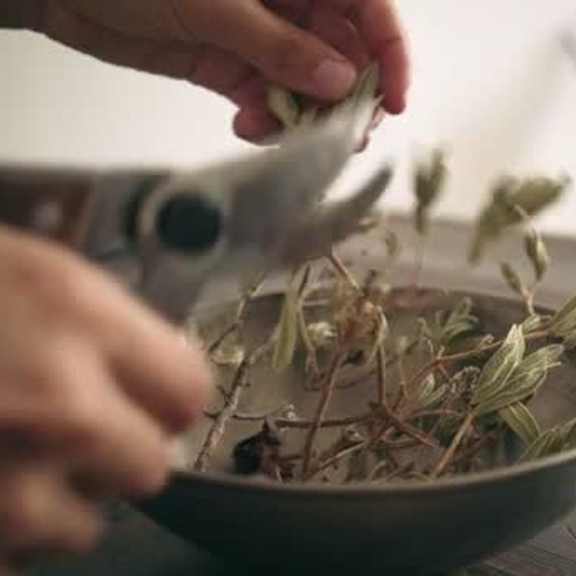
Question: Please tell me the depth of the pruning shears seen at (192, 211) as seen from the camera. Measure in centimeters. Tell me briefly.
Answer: Estimated at 44.8cm.

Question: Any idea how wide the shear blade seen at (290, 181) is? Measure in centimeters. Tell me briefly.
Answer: Maybe 2.5cm.

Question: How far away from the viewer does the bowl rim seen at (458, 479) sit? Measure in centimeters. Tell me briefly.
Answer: It's about 48.2cm away.

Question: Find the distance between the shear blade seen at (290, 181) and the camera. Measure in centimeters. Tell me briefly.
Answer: Its depth is about 45.3cm.

